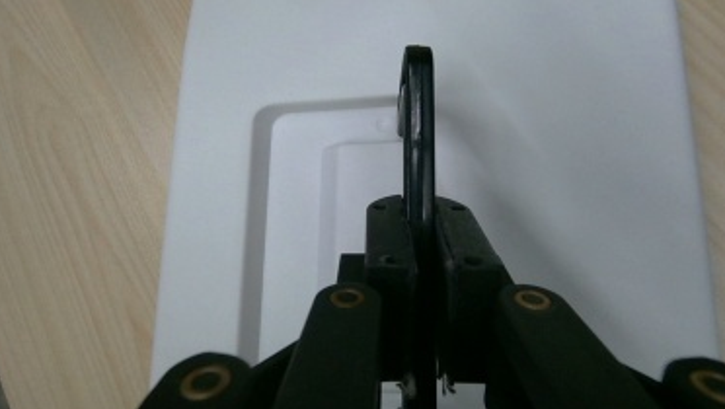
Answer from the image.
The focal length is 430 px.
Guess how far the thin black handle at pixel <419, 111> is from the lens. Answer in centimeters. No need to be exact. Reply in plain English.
Measured from the camera, the thin black handle at pixel <419, 111> is 9 cm away.

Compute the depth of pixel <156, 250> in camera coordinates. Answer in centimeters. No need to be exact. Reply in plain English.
The range from the camera to pixel <156, 250> is 18 cm.

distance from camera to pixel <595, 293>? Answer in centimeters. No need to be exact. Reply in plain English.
Pixel <595, 293> lies at roughly 13 cm from the camera.

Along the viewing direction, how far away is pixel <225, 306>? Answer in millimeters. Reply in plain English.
Pixel <225, 306> is at a depth of 137 mm.

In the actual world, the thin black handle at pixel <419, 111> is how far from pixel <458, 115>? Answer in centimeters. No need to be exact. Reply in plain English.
The direct distance between the thin black handle at pixel <419, 111> and pixel <458, 115> works out to 5 cm.

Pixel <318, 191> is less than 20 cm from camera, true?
Yes

